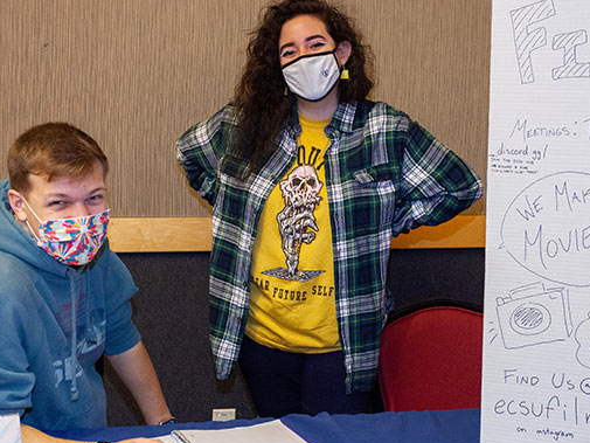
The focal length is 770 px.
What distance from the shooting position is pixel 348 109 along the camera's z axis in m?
2.31

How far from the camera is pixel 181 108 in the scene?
2.84 metres

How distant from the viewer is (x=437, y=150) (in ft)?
7.60

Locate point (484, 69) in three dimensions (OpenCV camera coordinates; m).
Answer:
(0.74, -0.60, 3.02)

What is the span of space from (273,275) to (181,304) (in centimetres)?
78

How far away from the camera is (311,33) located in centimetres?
228

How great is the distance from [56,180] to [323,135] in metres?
1.01

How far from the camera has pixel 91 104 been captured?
276cm

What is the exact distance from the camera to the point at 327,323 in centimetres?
223

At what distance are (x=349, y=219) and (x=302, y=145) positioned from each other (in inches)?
10.7

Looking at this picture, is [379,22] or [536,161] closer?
[536,161]

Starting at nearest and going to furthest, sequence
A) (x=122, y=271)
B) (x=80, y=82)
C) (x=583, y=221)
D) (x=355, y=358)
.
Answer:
(x=583, y=221)
(x=122, y=271)
(x=355, y=358)
(x=80, y=82)

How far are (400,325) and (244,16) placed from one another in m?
1.33

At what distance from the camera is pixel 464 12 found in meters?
2.99

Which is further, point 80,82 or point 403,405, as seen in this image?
point 80,82

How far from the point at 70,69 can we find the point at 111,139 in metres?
0.28

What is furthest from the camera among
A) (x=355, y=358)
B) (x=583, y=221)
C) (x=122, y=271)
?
(x=355, y=358)

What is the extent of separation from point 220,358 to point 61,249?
2.84 ft

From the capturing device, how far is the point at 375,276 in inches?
87.7

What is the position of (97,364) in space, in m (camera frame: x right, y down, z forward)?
(-0.49, 0.35, 1.91)

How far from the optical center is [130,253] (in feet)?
9.29

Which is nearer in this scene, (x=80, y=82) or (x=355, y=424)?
(x=355, y=424)

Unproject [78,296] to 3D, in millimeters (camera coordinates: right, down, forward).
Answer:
(-456, 158, 1639)
